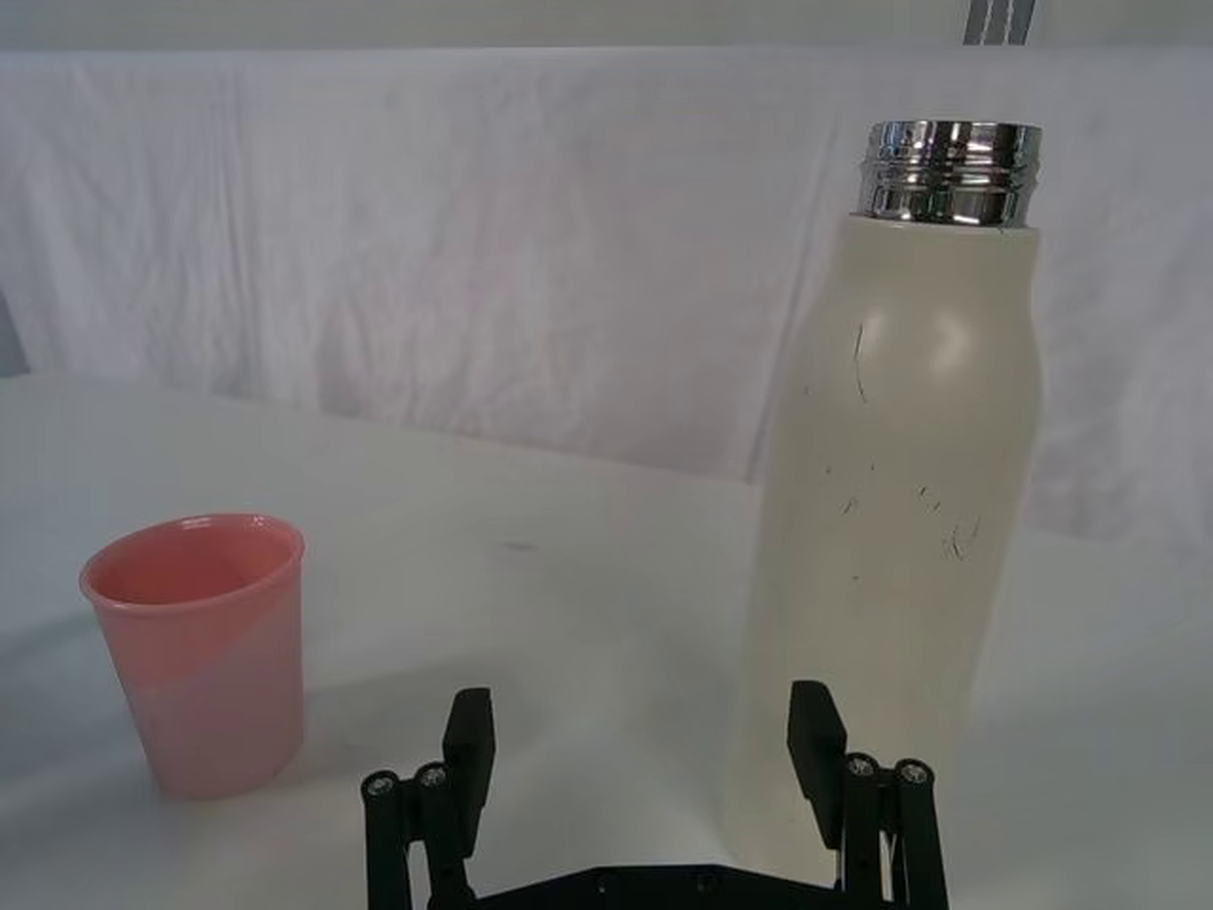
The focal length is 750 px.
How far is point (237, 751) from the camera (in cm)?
25.6
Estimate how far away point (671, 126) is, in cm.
55.8
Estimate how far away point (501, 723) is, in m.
0.305
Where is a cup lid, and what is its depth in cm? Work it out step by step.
Pixel: (952, 175)
Edge pixels: (863, 166), (1035, 177)
Size in pixels = √((1035 - 863)² + (177 - 166)²) = 172 px
Physical size ≈ 3.8 cm
Distance from the camera = focal length × physical size / size in pixels = 750 × 3.8 / 172 = 16.6 cm
